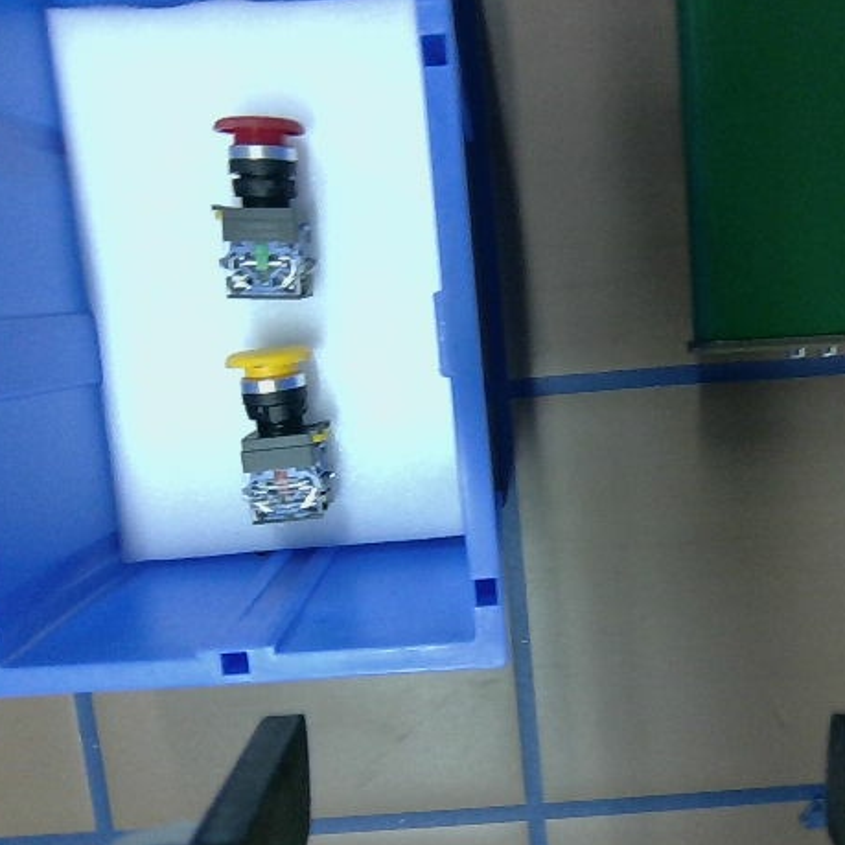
(1) The white foam located at (150, 80): lateral and vertical shift needed to align the TCP? Use centimeters.
Solution: 17.7cm left; 18.7cm up.
(2) How far is it, along the gripper's heading, from the fingertips to the white foam located at (150, 80)? Use centimeters.
Solution: ~24.6cm.
